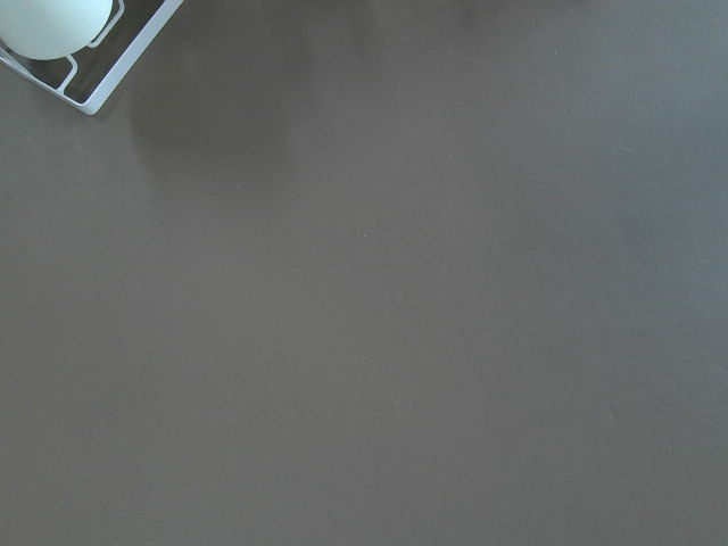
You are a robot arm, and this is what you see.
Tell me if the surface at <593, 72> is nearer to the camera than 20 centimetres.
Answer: No
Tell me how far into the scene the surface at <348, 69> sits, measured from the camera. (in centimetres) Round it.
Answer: Maybe 40 centimetres.
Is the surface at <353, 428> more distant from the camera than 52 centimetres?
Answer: No
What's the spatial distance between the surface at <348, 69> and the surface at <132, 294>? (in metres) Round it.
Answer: Best guess: 0.23 metres.
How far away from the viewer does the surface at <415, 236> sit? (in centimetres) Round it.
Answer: About 37 centimetres from the camera.
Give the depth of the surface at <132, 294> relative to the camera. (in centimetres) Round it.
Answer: Maybe 37 centimetres.
